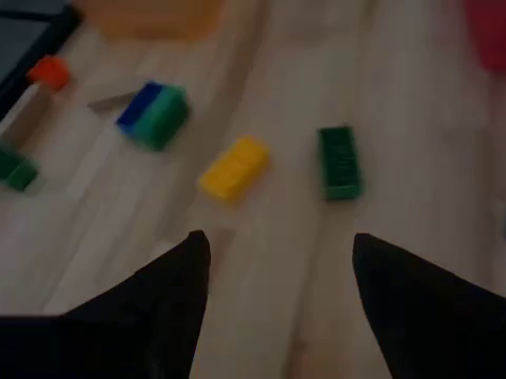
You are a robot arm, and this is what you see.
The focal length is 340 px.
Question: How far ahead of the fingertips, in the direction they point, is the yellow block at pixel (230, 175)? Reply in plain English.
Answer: The forward distance from the fingertips along the gripper's pointing direction to the yellow block at pixel (230, 175) is 19.6cm.

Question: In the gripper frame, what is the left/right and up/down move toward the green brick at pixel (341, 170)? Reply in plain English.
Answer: The in-plane displacement from the gripper axis to the green brick at pixel (341, 170) amounts to 6.3cm to the right and 2.7cm down.

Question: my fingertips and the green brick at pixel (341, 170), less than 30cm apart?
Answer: yep

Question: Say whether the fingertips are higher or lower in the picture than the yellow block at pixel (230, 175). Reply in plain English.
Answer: The fingertips are lower in the picture.

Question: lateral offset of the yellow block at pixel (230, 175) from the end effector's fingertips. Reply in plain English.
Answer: Lining my fingers up with the yellow block at pixel (230, 175) takes a sideways move of 3.3cm to the left.

